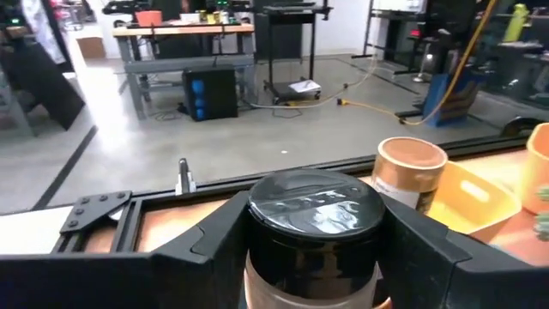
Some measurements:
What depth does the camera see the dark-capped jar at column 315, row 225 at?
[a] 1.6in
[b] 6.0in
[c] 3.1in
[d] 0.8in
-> [c]
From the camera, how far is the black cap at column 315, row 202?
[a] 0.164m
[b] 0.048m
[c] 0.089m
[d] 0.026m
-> [c]
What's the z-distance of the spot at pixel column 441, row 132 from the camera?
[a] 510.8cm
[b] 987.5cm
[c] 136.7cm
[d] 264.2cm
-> [d]
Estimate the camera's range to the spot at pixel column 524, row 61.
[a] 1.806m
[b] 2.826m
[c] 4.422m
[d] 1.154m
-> [a]
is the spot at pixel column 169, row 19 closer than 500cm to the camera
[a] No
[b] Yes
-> [b]
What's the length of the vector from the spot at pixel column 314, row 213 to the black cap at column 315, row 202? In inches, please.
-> 0.2in
